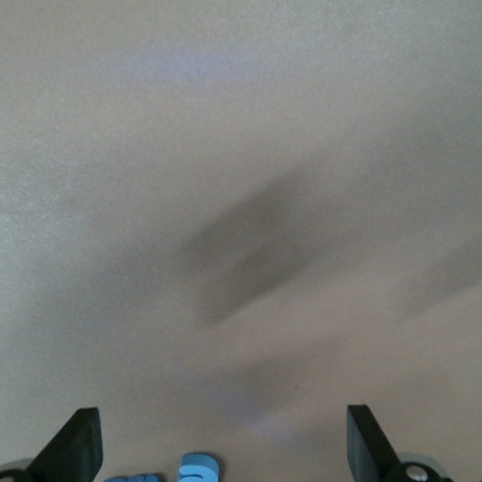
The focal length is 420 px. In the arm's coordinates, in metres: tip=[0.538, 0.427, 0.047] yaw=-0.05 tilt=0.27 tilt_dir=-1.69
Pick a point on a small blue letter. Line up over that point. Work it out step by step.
Small blue letter: at (198, 480)
Spot straight below the gripper: (232, 341)
Offset right in the picture ~ -0.021 m
Offset up in the picture ~ -0.087 m
Picture right, in the arm's axes = (cos(yaw), sin(yaw)) = (cos(-0.05), sin(-0.05)) = (0.999, -0.050)
Picture up, in the arm's axes = (-sin(yaw), cos(yaw)) = (0.050, 0.999)
Move = offset right * picture right + offset up * picture up = -0.021 * (0.999, -0.050) + (-0.087) * (0.050, 0.999) = (-0.025, -0.086) m
New position = tip + move = (0.538, 0.427) + (-0.025, -0.086) = (0.513, 0.341) m
Distance to move = sqrt((-0.025)**2 + (-0.086)**2) = 0.090 m
Already lined up (within 0.02 m)? 0.090 >= 0.02, so no
